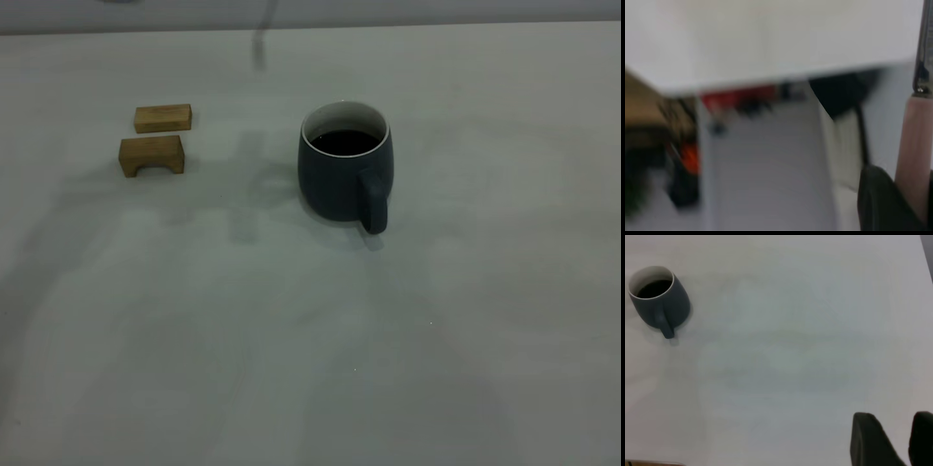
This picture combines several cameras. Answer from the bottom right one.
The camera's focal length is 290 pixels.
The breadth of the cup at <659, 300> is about 92 millimetres.
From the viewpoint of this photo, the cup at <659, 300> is 497 millimetres away.
